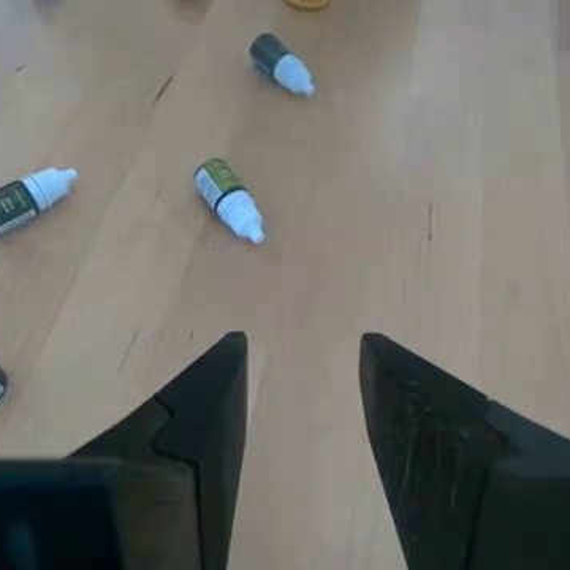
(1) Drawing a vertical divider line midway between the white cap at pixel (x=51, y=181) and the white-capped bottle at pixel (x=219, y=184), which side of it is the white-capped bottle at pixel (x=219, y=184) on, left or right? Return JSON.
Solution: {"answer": "right"}
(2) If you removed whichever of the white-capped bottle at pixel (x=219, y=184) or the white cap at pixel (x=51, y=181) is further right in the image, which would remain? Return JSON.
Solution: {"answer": "the white cap"}
